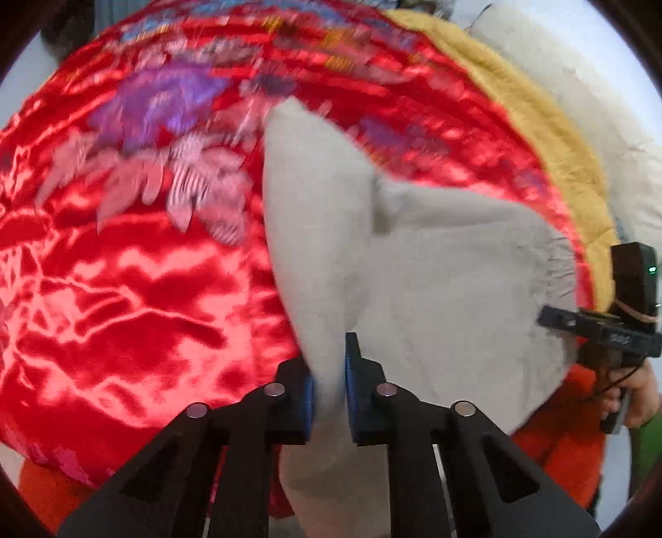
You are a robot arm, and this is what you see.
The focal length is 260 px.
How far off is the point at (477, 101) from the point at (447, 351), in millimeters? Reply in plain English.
The Euclidean distance from the point at (447, 351) to the point at (477, 101) measures 623 millimeters.

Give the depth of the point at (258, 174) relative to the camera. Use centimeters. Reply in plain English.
From where the picture was taken, the point at (258, 174) is about 19.1 centimeters away.

